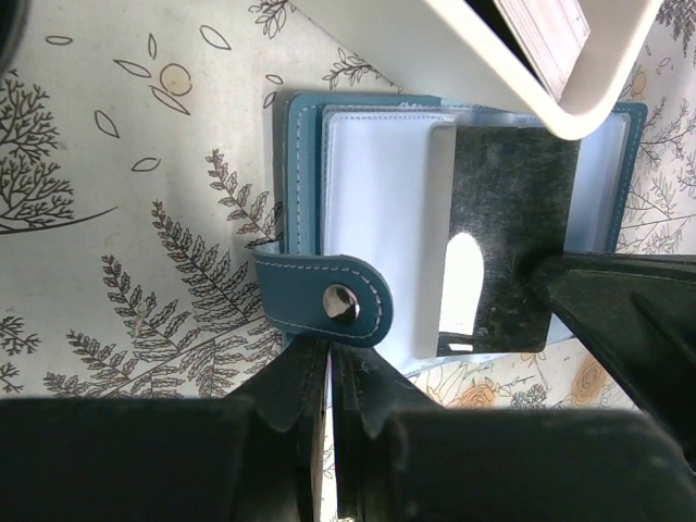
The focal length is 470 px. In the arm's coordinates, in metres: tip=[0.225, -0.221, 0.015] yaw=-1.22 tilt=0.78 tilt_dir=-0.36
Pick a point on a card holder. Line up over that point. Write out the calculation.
Card holder: pixel (376, 218)
Going straight down, the gripper lands at: (320, 316)
Offset right in the picture ≈ 0.016 m
Offset up in the picture ≈ 0.033 m
Picture right, in the arm's axes = (cos(yaw), sin(yaw)) = (cos(-1.22), sin(-1.22)) = (0.344, -0.939)
Picture up, in the arm's axes = (-sin(yaw), cos(yaw)) = (0.939, 0.344)
Move = offset right × picture right + offset up × picture up = 0.016 × (0.344, -0.939) + 0.033 × (0.939, 0.344) = (0.036, -0.004) m
Target = tip + move = (0.225, -0.221) + (0.036, -0.004) = (0.261, -0.225) m
Length of the move = √(0.036² + (-0.004)²) = 0.036 m
Lined up to begin with (within 0.02 m)? 0.036 ≥ 0.02, so no
